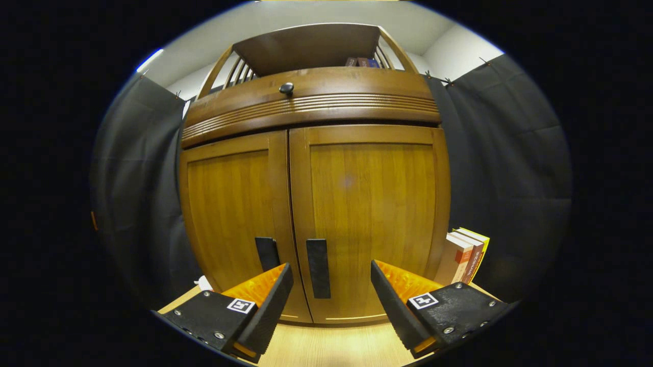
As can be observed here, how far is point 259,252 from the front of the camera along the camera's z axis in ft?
0.782

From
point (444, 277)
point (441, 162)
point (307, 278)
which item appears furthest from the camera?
point (444, 277)

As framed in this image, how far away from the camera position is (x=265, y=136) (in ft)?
0.804

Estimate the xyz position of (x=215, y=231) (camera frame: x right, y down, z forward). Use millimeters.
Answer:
(-224, 99, 256)

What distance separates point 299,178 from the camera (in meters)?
0.246

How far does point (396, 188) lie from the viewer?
9.37 inches

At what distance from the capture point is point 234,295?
0.247 ft

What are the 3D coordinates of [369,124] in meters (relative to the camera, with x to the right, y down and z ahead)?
(0.069, -0.120, 0.245)

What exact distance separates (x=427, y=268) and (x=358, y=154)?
0.285 meters

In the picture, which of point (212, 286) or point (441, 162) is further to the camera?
point (212, 286)

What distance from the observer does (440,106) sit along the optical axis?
2.558 ft

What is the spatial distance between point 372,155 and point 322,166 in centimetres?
7.9

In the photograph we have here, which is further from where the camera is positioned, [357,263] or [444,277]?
[444,277]

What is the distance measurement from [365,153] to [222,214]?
0.914 feet

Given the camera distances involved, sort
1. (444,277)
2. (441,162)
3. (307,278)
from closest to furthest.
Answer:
(441,162) < (307,278) < (444,277)

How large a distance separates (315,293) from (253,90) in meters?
0.461

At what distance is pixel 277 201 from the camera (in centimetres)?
24.9

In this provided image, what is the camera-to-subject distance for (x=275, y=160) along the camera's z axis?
0.808 ft

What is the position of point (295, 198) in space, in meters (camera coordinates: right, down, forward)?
(-0.050, 0.019, 0.248)

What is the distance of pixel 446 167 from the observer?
228 mm

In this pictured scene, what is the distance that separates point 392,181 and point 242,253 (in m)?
0.304

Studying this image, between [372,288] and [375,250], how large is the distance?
10.5 cm
